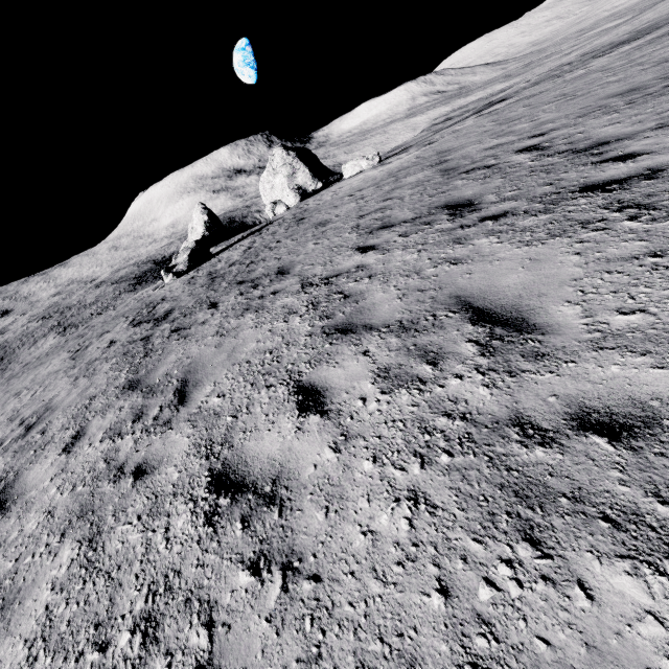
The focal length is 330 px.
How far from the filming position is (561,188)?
5008 mm

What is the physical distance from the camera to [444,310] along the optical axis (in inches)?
141

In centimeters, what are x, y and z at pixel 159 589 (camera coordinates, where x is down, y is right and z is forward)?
(178, -122, 234)

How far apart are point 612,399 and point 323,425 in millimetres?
2051

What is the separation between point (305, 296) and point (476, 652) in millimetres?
4998

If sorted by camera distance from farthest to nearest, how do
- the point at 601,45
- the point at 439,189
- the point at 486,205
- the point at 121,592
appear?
1. the point at 601,45
2. the point at 439,189
3. the point at 486,205
4. the point at 121,592

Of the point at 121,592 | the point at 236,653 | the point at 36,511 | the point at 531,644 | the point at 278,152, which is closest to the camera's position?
the point at 531,644

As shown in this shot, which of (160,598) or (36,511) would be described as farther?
(36,511)

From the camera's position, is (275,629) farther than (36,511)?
No

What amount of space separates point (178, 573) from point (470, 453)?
2.20 meters

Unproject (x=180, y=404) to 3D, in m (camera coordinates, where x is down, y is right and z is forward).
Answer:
(0.93, -2.06, 4.48)

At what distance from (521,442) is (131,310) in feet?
54.6

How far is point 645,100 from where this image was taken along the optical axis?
6773 mm

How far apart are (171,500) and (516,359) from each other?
320 cm

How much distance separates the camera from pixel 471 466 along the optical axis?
209cm

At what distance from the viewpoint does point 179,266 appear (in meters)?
17.9

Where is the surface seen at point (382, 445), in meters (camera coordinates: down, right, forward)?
(0.83, 0.36, 2.51)

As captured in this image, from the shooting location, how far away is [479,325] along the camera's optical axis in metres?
3.15

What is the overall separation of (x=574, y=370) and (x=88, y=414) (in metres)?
6.77

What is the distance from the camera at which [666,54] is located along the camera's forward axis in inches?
372

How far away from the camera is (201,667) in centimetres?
183

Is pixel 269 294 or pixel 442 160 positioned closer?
pixel 269 294

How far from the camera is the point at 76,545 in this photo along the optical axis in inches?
121
